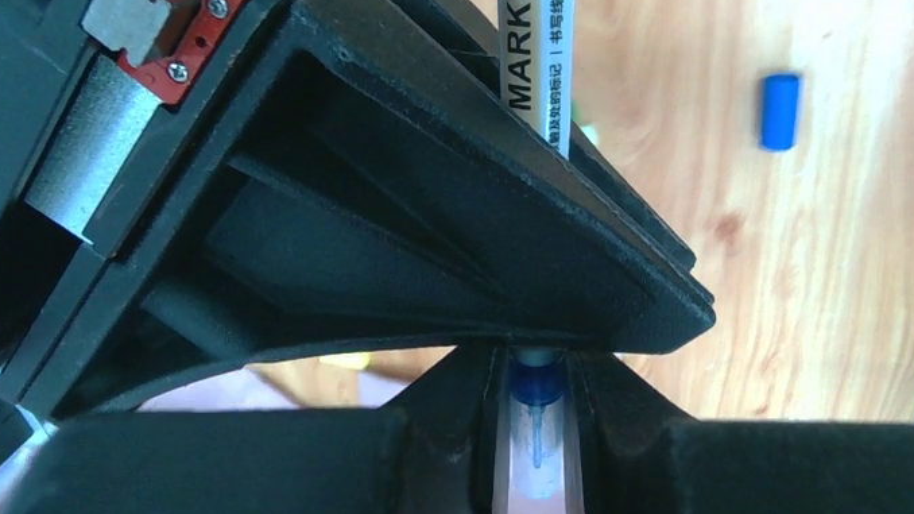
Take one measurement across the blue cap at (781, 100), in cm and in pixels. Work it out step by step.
Real size ≈ 3.3 cm
Opposite edges: (778, 151), (783, 72)
Apparent size = sqrt((783 - 778)^2 + (151 - 72)^2) = 79 px
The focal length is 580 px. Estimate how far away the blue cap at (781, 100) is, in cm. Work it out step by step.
Depth = focal length * real size / apparent size = 580 * 3.3 / 79 = 24.2 cm
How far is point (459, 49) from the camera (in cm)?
10.4
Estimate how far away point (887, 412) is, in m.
0.335
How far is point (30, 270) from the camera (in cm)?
9.7
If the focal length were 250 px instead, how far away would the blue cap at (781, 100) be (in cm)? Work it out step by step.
Depth = focal length * real size / apparent size = 250 * 3.3 / 79 = 10.4 cm
